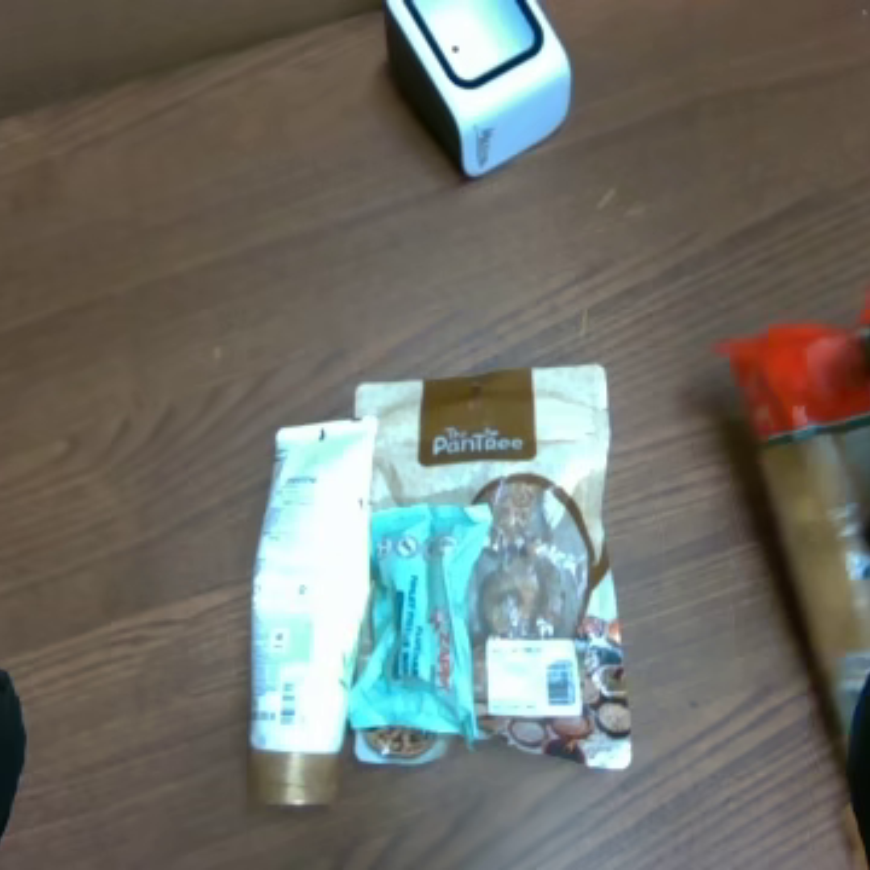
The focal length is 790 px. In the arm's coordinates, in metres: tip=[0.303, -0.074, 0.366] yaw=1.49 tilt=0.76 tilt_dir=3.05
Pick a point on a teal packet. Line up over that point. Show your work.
Teal packet: pixel (412, 692)
Spot straight below the gripper: (410, 693)
Gap right in the image ≈ 0.000 m
Gap up in the image ≈ 0.000 m
Image right, in the arm's axes = (cos(yaw), sin(yaw)) = (cos(1.49), sin(1.49)) = (0.081, 0.997)
Image up, in the arm's axes = (-sin(yaw), cos(yaw)) = (-0.997, 0.081)
Move = gap right · image right + gap up · image up = 0.000 · (0.081, 0.997) + 0.000 · (-0.997, 0.081) = (0.000, 0.000) m
New position = tip + move = (0.303, -0.074) + (0.000, 0.000) = (0.303, -0.074) m
Distance to move = √(0.000² + 0.000²) = 0.000 m
Lined up before moving (within 0.02 m)? 0.000 < 0.02, so yes
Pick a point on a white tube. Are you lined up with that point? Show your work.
White tube: pixel (310, 566)
Spot straight below the gripper: (410, 693)
Gap right in the image ≈ -0.058 m
Gap up in the image ≈ 0.069 m
Image right, in the arm's axes = (cos(yaw), sin(yaw)) = (cos(1.49), sin(1.49)) = (0.081, 0.997)
Image up, in the arm's axes = (-sin(yaw), cos(yaw)) = (-0.997, 0.081)
Move = gap right · image right + gap up · image up = -0.058 · (0.081, 0.997) + 0.069 · (-0.997, 0.081) = (-0.073, -0.052) m
New position = tip + move = (0.303, -0.074) + (-0.073, -0.052) = (0.230, -0.126) m
Distance to move = √((-0.073)² + (-0.052)²) = 0.090 m
Lined up (within 0.02 m)? 0.090 ≥ 0.02, so no
